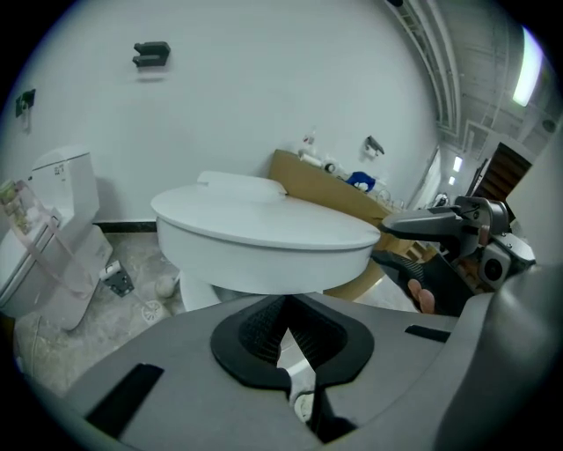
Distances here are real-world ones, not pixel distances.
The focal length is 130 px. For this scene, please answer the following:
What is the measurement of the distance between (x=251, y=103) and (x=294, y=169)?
1.541 feet

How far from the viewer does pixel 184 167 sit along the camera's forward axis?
62.2 centimetres

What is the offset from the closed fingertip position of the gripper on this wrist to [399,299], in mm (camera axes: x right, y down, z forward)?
(1060, 632, 802)

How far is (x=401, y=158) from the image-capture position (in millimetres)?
1469

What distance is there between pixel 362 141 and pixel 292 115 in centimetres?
77.4

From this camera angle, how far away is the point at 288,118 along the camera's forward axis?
70.1 centimetres

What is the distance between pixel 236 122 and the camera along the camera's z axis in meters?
0.607

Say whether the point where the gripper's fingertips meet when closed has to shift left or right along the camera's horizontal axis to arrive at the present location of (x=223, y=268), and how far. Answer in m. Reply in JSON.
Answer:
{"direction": "left", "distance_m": 0.049}

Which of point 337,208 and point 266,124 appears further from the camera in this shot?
point 266,124

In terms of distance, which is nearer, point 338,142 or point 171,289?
point 171,289

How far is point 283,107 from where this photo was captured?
2.124 ft

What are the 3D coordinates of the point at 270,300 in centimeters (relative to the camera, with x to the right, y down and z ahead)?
(-1.0, 5.2, 8.4)

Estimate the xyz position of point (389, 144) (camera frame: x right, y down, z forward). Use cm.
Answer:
(124.6, -96.3, 120.2)

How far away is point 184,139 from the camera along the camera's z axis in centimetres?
53.8

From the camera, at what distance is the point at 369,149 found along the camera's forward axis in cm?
105.9

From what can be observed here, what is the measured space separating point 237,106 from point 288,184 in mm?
530

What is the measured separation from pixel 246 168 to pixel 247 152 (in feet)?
0.328

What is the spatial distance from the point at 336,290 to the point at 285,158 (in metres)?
0.667

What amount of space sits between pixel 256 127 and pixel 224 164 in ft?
0.947

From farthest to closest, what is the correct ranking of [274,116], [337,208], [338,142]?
[338,142], [274,116], [337,208]

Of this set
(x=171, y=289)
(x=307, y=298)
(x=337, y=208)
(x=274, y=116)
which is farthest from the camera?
(x=274, y=116)

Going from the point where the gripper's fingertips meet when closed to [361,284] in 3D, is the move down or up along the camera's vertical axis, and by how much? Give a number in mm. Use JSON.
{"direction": "down", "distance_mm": 136}

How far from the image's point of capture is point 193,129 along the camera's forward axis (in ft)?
1.742

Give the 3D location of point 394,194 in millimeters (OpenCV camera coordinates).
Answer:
(1984, -565, 1979)

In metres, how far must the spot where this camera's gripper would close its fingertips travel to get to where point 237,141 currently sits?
0.832

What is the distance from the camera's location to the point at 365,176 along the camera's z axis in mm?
546
